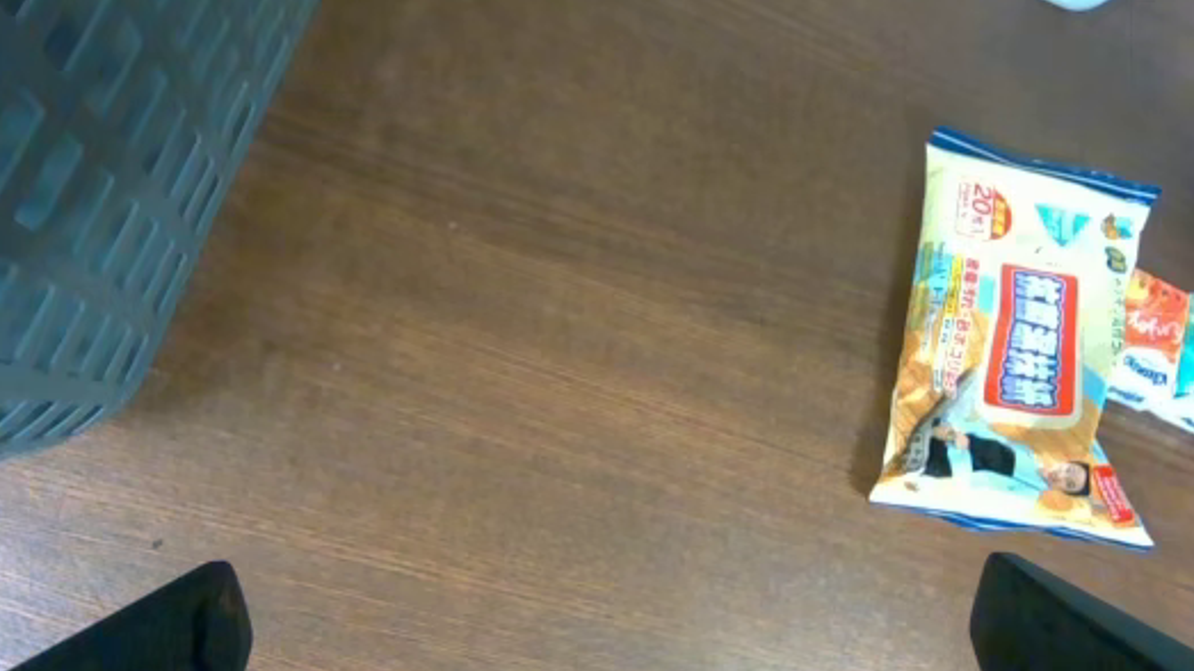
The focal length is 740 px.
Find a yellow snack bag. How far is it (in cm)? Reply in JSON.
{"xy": [996, 464], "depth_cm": 38.1}
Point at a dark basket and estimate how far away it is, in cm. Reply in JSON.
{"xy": [90, 39], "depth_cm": 18.6}
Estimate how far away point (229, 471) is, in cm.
33.7
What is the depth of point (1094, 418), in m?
0.396
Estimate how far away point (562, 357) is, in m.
0.379
